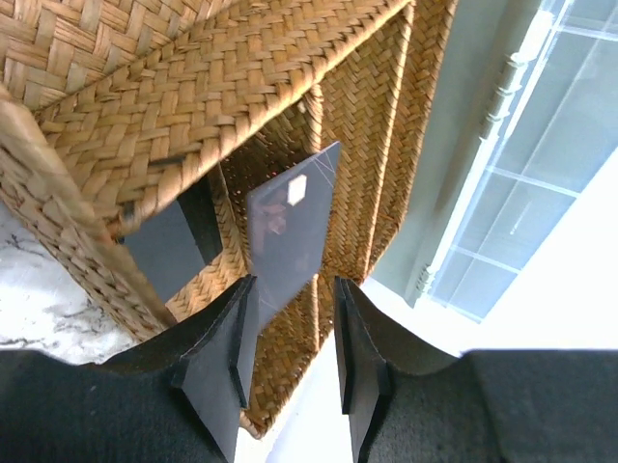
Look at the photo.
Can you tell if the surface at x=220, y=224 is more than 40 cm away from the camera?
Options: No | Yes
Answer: No
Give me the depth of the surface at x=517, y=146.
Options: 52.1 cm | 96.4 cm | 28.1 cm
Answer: 28.1 cm
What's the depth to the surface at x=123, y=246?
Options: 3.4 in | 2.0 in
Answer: 3.4 in
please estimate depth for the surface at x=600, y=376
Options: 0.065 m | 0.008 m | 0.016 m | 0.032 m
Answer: 0.032 m
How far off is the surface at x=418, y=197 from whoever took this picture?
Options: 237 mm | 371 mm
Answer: 371 mm
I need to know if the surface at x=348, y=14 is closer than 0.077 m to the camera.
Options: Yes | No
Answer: No
